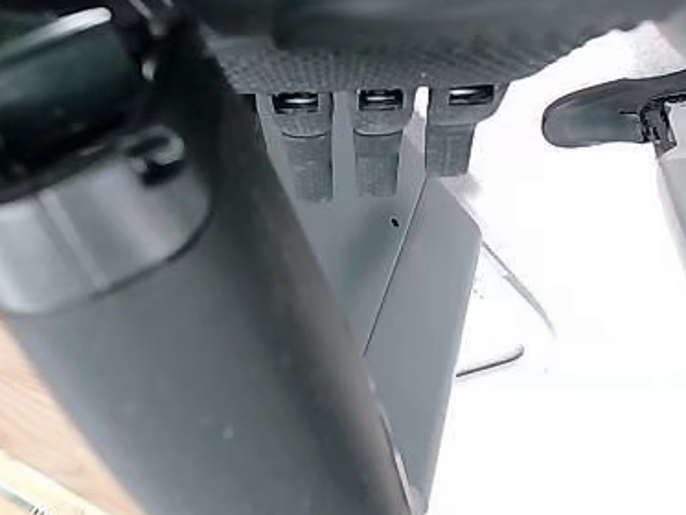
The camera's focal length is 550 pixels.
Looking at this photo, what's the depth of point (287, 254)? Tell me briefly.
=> Roughly 2.7 inches from the viewpoint.
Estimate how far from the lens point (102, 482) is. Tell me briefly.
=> Somewhere near 13.0 inches.
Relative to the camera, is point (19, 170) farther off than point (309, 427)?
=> Nope.
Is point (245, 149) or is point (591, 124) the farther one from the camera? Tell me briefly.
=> I'd go with point (591, 124).
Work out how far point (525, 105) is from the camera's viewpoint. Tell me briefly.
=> About 25.5 inches.
